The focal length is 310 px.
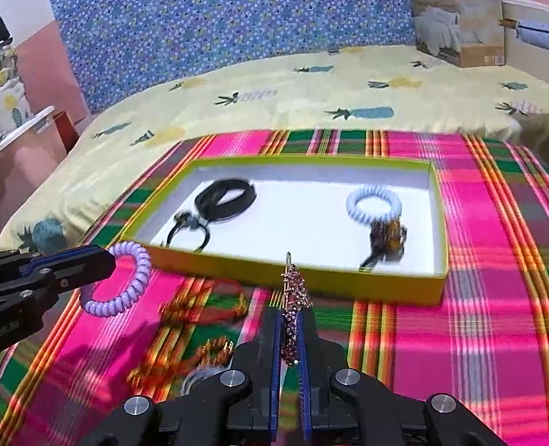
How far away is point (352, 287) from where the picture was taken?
0.667ft

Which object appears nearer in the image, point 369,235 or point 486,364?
point 486,364

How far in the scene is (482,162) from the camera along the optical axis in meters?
0.312

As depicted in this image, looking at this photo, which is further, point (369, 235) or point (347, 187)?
point (347, 187)

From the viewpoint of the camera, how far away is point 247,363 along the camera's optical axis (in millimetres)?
84

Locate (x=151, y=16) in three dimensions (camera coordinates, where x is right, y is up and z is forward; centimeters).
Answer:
(-57.1, 95.8, 111.2)

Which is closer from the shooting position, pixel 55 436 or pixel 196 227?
pixel 55 436

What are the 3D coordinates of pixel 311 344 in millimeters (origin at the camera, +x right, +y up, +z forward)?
(12, -38, 92)

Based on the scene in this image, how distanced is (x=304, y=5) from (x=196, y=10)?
0.491 metres

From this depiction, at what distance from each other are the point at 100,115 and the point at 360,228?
1385 millimetres

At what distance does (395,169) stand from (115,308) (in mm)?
274

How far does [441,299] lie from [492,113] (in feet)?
2.242

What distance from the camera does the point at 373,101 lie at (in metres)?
0.739

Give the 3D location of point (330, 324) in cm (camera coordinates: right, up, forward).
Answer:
(3.8, -6.9, 20.0)

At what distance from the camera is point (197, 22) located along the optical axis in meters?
1.172

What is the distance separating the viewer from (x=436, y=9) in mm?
992

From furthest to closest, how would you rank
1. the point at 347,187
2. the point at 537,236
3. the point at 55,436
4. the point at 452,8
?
the point at 452,8, the point at 347,187, the point at 537,236, the point at 55,436

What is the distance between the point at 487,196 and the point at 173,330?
323mm

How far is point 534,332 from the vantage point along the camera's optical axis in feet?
0.492

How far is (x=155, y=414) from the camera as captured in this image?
6.2 cm

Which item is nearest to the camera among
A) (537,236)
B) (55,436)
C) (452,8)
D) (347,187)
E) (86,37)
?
(55,436)

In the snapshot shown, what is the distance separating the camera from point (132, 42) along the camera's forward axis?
1.168m

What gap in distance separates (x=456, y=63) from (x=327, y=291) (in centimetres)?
135.7
